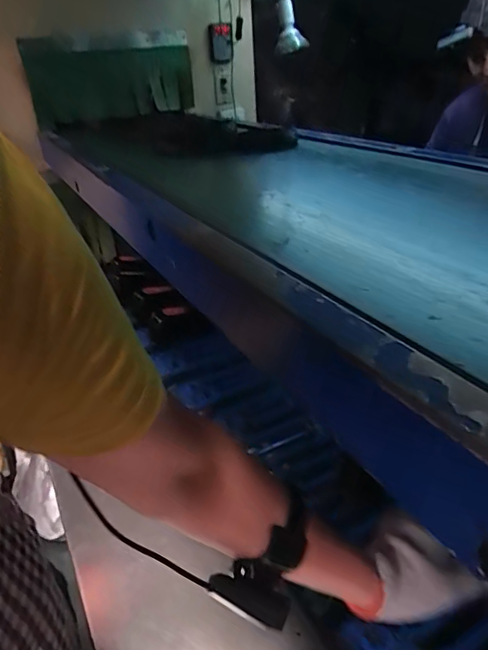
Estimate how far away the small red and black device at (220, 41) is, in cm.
139.1
